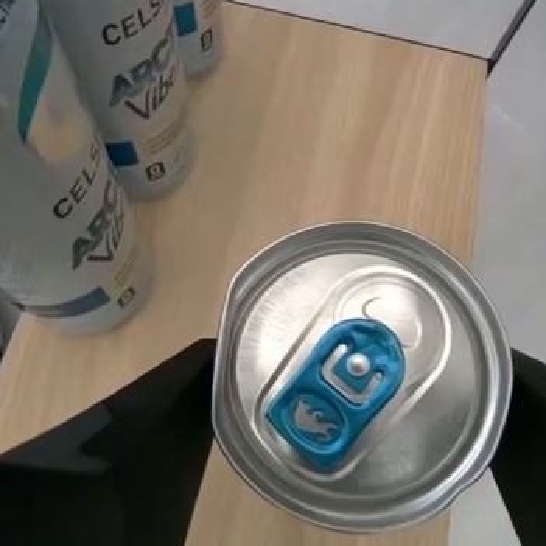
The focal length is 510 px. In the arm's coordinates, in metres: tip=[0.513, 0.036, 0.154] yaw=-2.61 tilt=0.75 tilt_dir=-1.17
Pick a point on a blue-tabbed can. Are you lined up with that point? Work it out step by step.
Blue-tabbed can: pixel (361, 375)
Spot straight below the gripper: (337, 358)
Gap right in the image ≈ -0.001 m
Gap up in the image ≈ -0.009 m
Image right, in the arm's axes = (cos(yaw), sin(yaw)) = (cos(-2.61), sin(-2.61)) = (-0.862, -0.507)
Image up, in the arm's axes = (-sin(yaw), cos(yaw)) = (0.507, -0.862)
Move = gap right × image right + gap up × image up = -0.001 × (-0.862, -0.507) + (-0.009) × (0.507, -0.862) = (-0.004, 0.008) m
Goal = tip + move = (0.513, 0.036) + (-0.004, 0.008) = (0.509, 0.044) m
Distance to move = √((-0.004)² + 0.008²) = 0.009 m
Lined up (within 0.02 m)? 0.009 < 0.02, so yes
